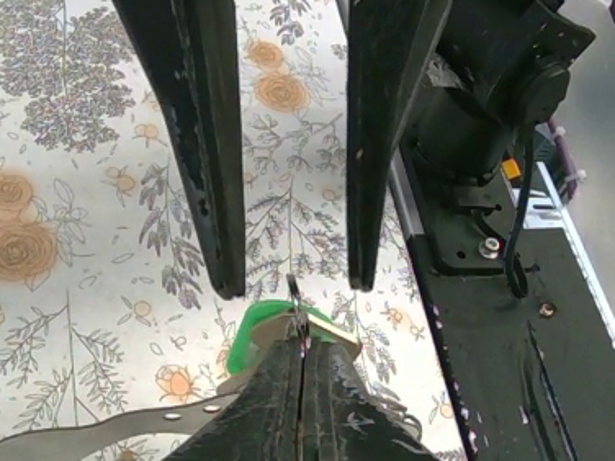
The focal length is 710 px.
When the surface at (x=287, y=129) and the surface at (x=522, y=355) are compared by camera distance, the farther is the surface at (x=287, y=129).
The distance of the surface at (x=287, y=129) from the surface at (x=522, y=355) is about 219 millimeters.
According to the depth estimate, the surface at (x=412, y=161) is 489 millimeters from the camera.
